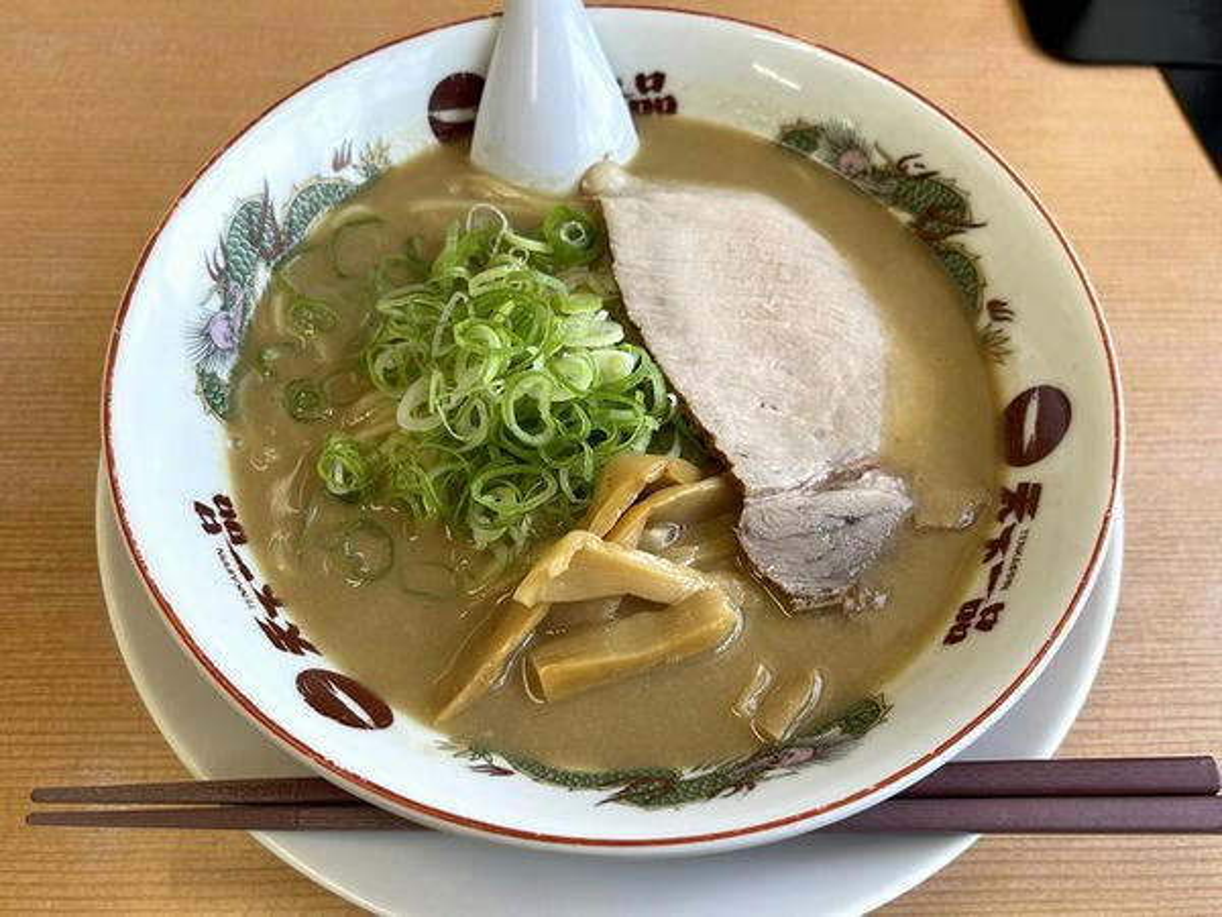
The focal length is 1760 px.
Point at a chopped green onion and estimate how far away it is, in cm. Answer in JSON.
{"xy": [497, 384], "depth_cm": 37.1}
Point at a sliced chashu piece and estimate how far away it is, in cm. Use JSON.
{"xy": [766, 367], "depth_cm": 39.9}
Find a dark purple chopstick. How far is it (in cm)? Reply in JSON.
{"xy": [1070, 777], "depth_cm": 32.5}
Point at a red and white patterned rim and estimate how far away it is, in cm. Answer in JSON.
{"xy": [559, 838], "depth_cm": 30.5}
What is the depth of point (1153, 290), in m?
0.45
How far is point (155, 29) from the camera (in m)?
0.50
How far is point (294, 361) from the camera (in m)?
0.40
